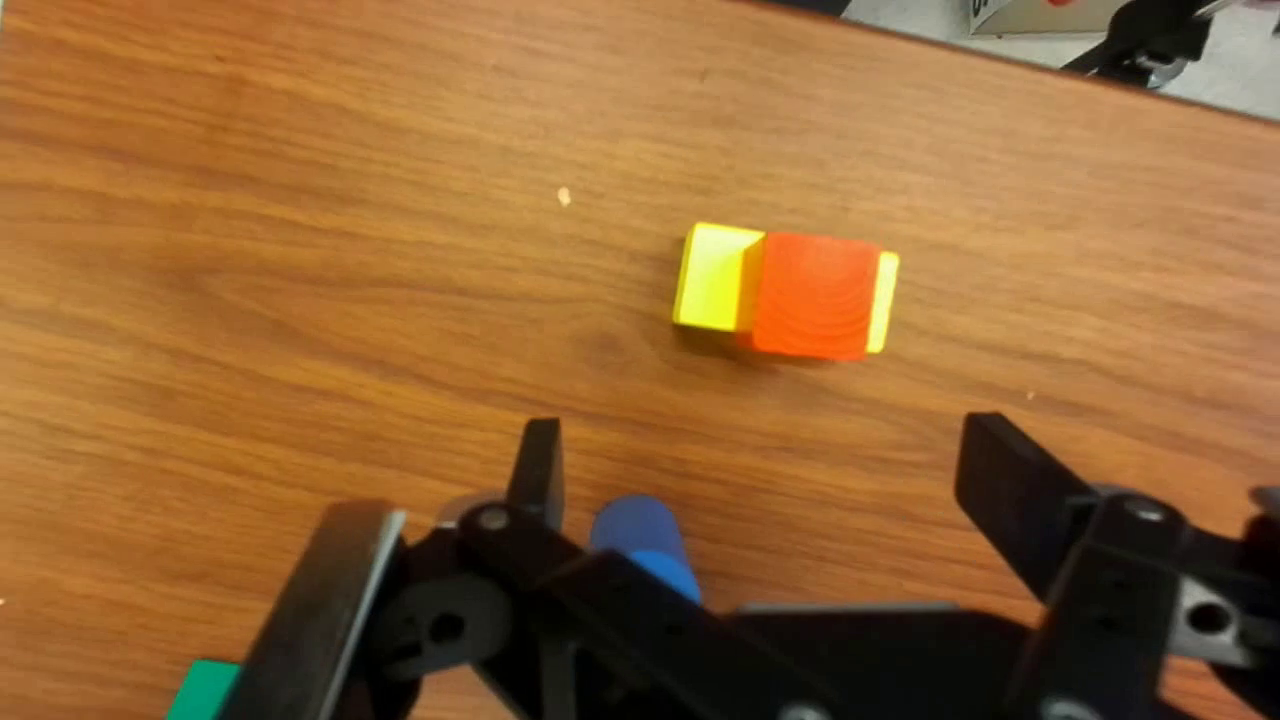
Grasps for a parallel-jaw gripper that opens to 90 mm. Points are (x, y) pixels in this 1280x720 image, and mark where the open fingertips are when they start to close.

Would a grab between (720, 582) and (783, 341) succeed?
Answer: No

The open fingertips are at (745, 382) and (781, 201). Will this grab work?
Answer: Yes

